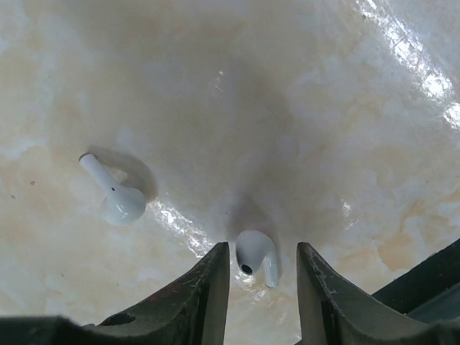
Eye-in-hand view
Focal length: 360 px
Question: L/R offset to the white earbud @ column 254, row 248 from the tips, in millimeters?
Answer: Left by 4 millimetres.

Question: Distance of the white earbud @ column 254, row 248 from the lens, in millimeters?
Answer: ~150 millimetres.

